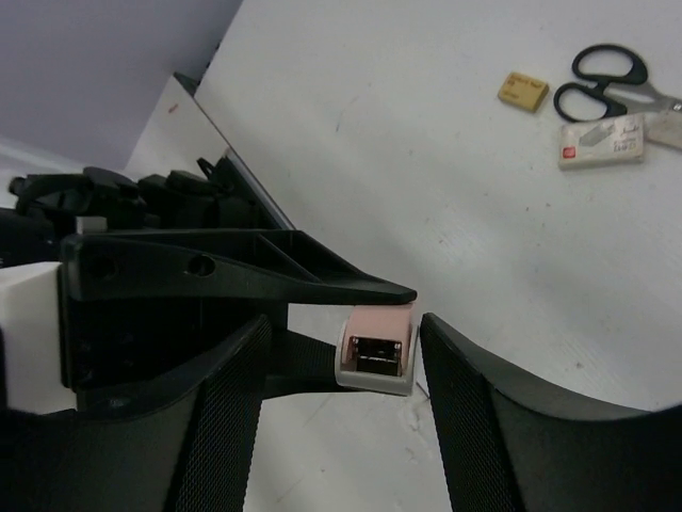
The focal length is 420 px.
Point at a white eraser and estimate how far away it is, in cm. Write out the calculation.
Pixel: (610, 141)
Opposite edges: (599, 120), (603, 165)
Apparent span = √((603 - 599)² + (165 - 120)²) = 45 px
True span ≈ 3.2 cm
Distance from the camera = focal length × true span / apparent span = 420 × 3.2 / 45 = 29.9 cm
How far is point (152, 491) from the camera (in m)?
0.063
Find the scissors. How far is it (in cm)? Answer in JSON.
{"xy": [619, 106], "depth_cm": 29.6}
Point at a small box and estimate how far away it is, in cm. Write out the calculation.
Pixel: (522, 91)
Opposite edges: (504, 84), (543, 99)
Apparent span = √((543 - 504)² + (99 - 84)²) = 42 px
True span ≈ 3.3 cm
Distance from the camera = focal length × true span / apparent span = 420 × 3.3 / 42 = 33.0 cm
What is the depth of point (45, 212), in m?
0.245
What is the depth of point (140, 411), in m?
0.065
